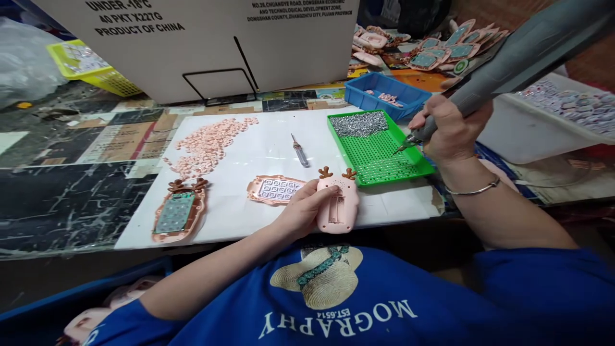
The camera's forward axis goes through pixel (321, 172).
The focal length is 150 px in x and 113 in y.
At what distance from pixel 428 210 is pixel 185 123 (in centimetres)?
63.0

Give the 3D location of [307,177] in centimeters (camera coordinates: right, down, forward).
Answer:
(-3.0, 1.3, 31.9)

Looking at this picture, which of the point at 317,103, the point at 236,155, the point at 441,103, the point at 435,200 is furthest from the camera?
the point at 317,103

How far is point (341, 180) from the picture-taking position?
0.836ft

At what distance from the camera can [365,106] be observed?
0.418 metres

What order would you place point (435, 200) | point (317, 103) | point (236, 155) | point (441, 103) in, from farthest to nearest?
point (317, 103)
point (236, 155)
point (435, 200)
point (441, 103)

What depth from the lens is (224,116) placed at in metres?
0.415

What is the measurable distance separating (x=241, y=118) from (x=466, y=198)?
529 millimetres

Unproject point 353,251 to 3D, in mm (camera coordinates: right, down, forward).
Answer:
(46, 149, 217)

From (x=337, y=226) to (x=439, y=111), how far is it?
0.230 metres

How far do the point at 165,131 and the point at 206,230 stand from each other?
14.49 inches

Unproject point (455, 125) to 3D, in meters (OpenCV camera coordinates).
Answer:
(0.149, -0.069, 0.169)

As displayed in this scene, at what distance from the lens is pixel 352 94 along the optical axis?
0.417 meters

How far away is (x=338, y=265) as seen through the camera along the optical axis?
0.649 feet

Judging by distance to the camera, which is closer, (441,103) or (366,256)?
(441,103)

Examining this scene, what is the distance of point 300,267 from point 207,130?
17.31 inches

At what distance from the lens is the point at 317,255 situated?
0.219 meters

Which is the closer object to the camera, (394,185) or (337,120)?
(394,185)

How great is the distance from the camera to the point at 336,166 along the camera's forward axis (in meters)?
0.332

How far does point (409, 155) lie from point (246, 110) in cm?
45.7

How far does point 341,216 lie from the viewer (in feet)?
0.784

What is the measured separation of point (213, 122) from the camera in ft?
1.308
